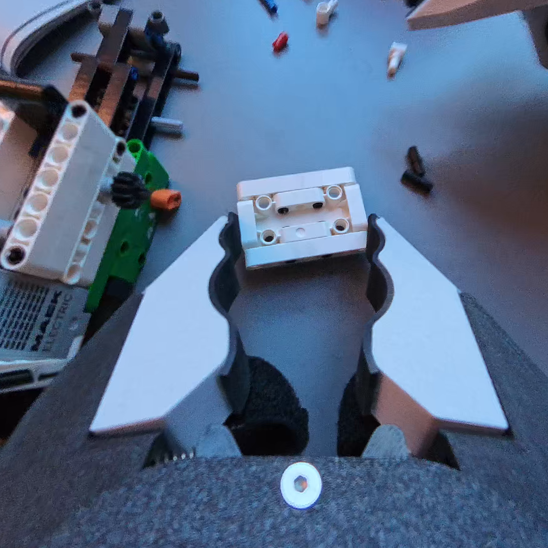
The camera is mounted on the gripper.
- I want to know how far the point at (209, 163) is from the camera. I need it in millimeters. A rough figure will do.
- 173 mm
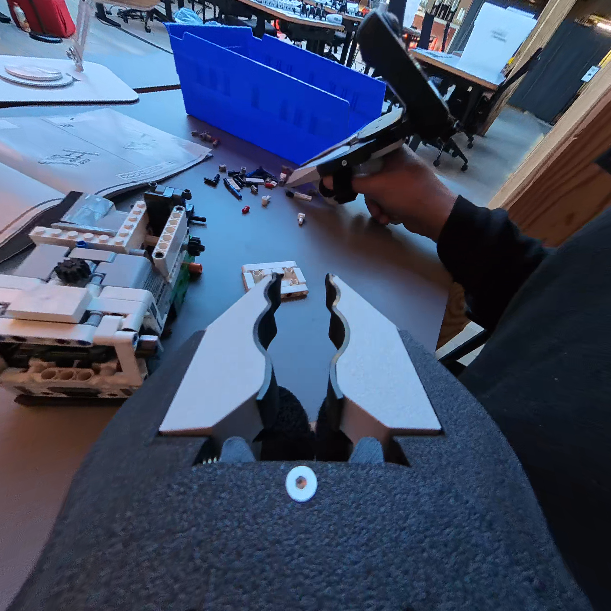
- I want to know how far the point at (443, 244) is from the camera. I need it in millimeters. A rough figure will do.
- 307 mm
